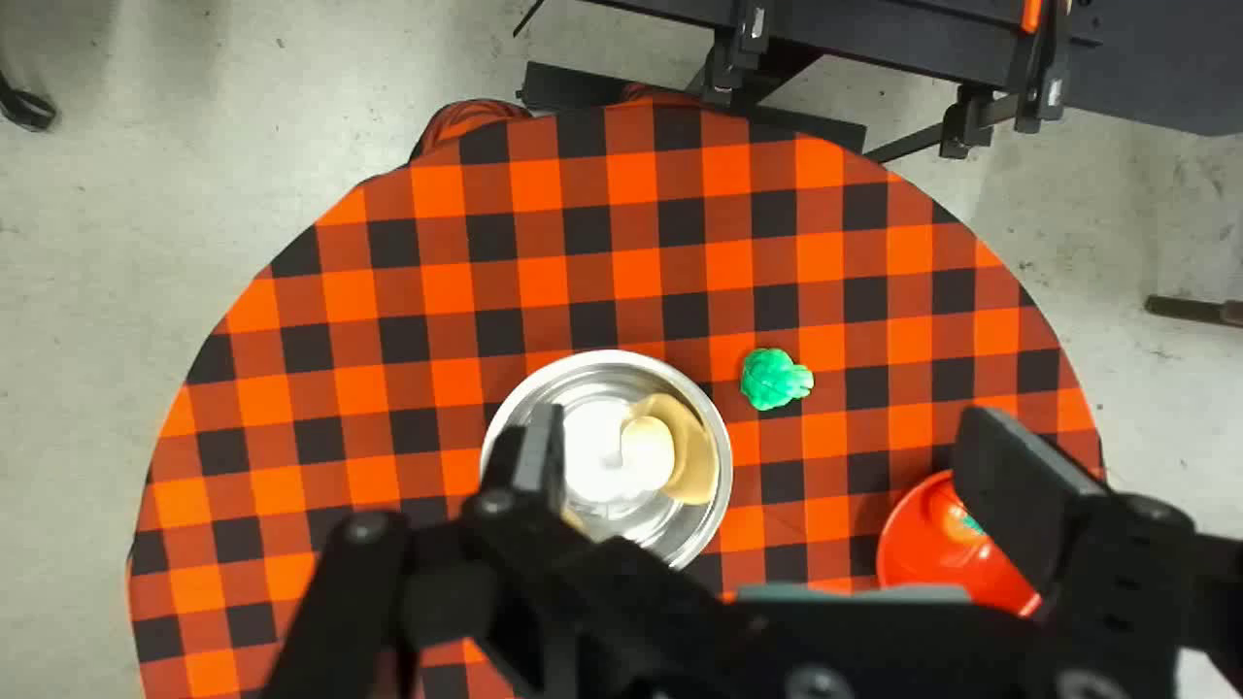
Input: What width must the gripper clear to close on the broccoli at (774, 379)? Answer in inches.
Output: The broccoli at (774, 379): about 2.5 inches.
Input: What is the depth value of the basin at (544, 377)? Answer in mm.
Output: Roughly 568 millimeters.
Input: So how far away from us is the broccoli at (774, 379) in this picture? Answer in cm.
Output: I'd estimate 61.8 centimeters.
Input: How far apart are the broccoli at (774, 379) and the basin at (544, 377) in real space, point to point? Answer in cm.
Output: approx 20.1 centimeters
